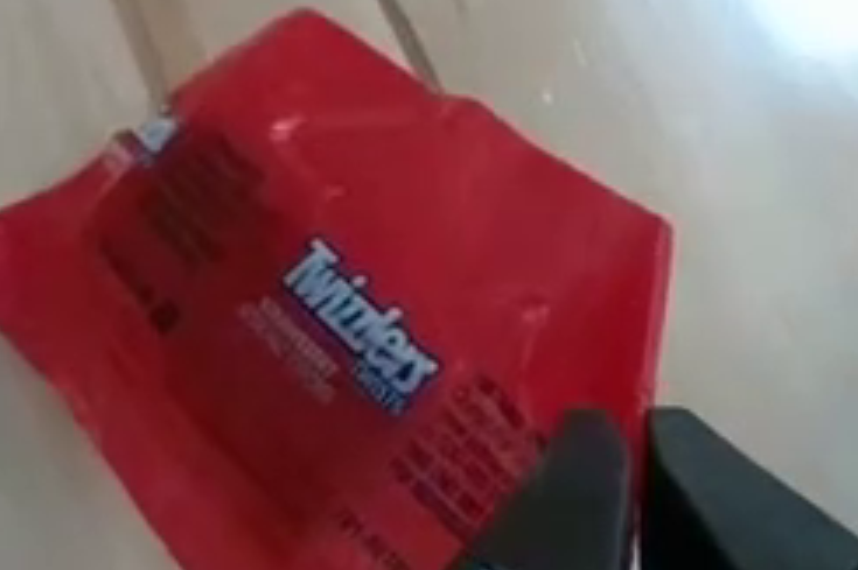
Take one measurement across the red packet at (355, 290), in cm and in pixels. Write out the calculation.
True size ≈ 6.5 cm
Edges: (116, 471), (541, 151)
Size in pixels = √((541 - 116)² + (471 - 151)²) = 532 px
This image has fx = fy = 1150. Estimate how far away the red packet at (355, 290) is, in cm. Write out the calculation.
Distance from the camera = focal length × true size / size in pixels = 1150 × 6.5 / 532 = 14.1 cm
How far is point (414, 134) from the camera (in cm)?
14.6
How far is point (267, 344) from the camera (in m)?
0.136
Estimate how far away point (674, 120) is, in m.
0.212
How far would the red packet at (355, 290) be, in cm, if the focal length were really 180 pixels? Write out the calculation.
Distance from the camera = focal length × true size / size in pixels = 180 × 6.5 / 532 = 2.2 cm
